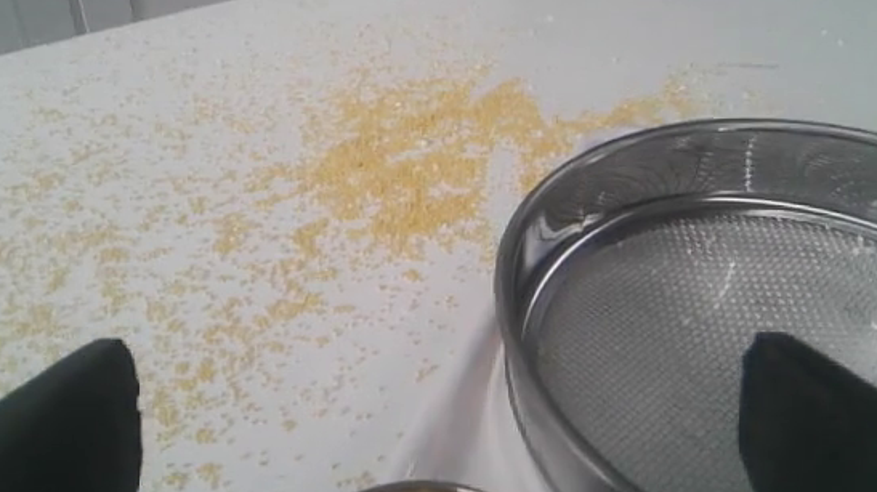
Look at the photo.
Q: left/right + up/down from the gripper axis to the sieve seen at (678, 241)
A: Right: 10.3cm, down: 6.9cm.
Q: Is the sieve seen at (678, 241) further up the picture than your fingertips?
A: Yes.
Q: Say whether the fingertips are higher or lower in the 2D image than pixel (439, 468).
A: Higher.
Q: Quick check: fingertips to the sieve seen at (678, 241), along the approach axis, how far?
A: 20.2cm.
